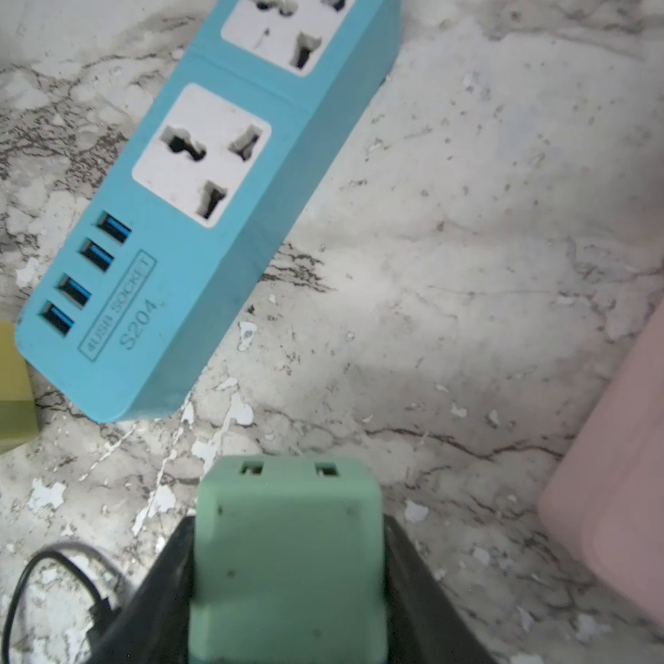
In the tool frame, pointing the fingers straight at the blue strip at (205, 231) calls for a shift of 2 cm left and 6 cm up.
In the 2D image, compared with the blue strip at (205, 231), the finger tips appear lower.
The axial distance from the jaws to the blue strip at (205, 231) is 4 cm.
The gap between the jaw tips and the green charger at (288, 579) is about 2 cm.
